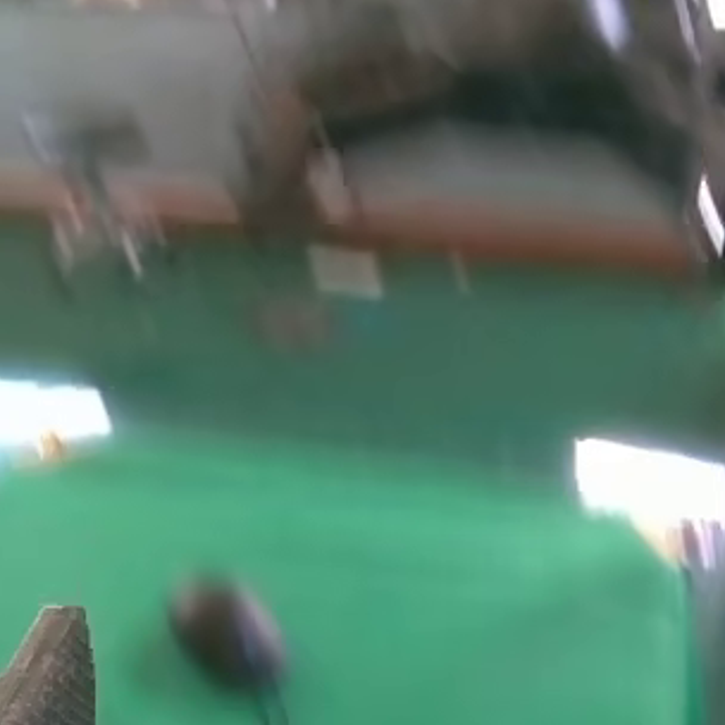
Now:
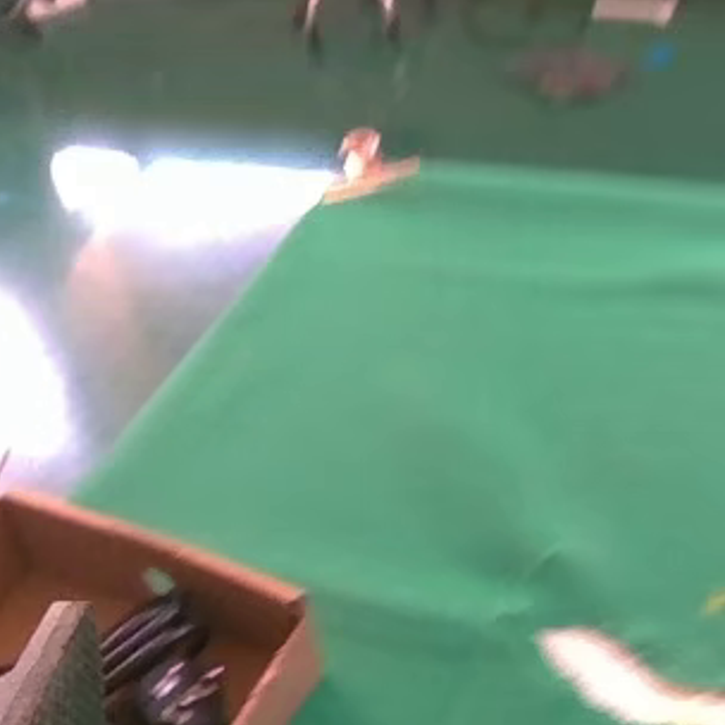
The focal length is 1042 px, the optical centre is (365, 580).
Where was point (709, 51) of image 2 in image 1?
[408, 319]
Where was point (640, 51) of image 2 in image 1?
[353, 313]
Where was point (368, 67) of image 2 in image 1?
[114, 315]
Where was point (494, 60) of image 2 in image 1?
[228, 318]
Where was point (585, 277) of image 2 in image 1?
[208, 537]
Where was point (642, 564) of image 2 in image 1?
out of view
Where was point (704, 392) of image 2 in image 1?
[282, 625]
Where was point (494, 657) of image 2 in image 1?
out of view
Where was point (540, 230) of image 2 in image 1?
[179, 498]
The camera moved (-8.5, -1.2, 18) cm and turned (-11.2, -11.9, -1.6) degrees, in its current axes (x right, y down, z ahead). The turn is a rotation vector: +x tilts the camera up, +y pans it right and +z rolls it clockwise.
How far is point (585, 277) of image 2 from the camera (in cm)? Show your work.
Match in image 1: (208, 537)
Lens distortion: small
Corrected for the turn = (208, 537) rotated by (11.2, 11.9, 1.6) degrees = (429, 328)
Shift in x = 429 − 585 = -156 px
Pixels from centre = 429 − 365 = 64 px
Depth = (focal length × move right − pixels from centre × move ahead) / shift = (1042 × (-8.5) − 64 × 18) / (-156) = (-8857 − 1152) / (-156) = -10009 / (-156) = 64.2 cm
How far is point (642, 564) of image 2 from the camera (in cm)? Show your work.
Match in image 1: out of view, so can't triangulate
Depth ≈ 48.7 cm
